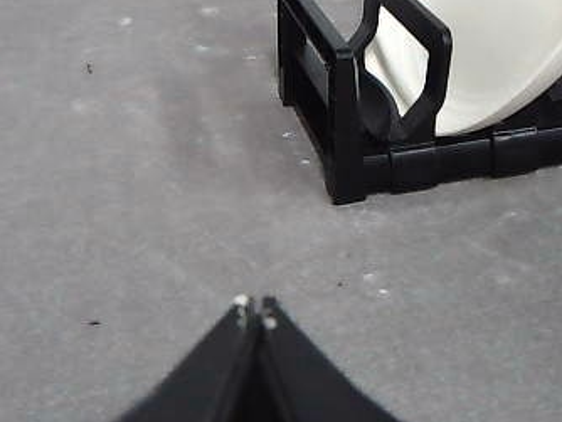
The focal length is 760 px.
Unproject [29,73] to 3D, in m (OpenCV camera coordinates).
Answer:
(-0.166, -0.091, 0.497)

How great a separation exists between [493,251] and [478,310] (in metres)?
0.039

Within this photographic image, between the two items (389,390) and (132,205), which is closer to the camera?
(389,390)

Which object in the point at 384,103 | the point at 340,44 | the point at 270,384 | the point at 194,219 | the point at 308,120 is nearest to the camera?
the point at 270,384

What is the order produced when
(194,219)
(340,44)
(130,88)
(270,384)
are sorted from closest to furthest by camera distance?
(270,384)
(340,44)
(194,219)
(130,88)

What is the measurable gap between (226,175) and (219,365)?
0.290 meters

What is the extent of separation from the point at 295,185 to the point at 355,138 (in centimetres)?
4.5

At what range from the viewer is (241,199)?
37.3 centimetres

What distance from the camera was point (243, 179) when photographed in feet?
1.275

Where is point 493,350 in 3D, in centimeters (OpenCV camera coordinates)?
(7.9, 5.1, 29.0)

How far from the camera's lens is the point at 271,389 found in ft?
0.329

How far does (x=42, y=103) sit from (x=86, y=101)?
2.7cm

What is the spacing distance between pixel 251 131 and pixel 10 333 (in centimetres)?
18.1

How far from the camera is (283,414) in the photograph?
92 millimetres

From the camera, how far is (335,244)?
0.343m

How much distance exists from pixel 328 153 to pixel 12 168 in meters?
0.168

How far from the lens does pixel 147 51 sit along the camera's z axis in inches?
20.53

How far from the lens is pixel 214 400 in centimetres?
9.3

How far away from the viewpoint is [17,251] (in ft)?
1.124

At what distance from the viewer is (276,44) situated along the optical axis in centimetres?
47.6

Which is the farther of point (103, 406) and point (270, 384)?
point (103, 406)

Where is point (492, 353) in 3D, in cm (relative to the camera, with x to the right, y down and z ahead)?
(7.8, 5.2, 28.8)
